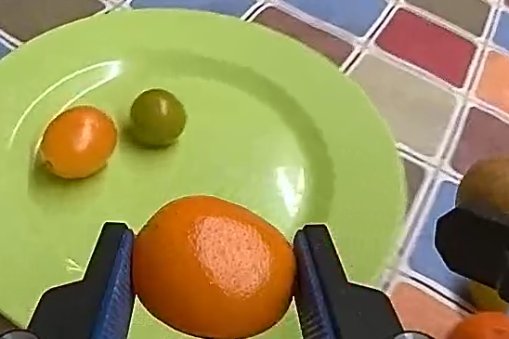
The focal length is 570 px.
Q: In top-left-origin pixel coordinates, would checking whether the y of the small green round fruit at (155, 120) is below the y of the small orange oval fruit at (212, 270) numerically return true?
A: Yes
Q: If a depth image from this camera shows near things brighter, would the small orange oval fruit at (212, 270) appear darker than the small green round fruit at (155, 120)?
A: No
Q: A robot reported the small orange oval fruit at (212, 270) as the less distant object compared with the small green round fruit at (155, 120). Was that report accurate?
A: Yes
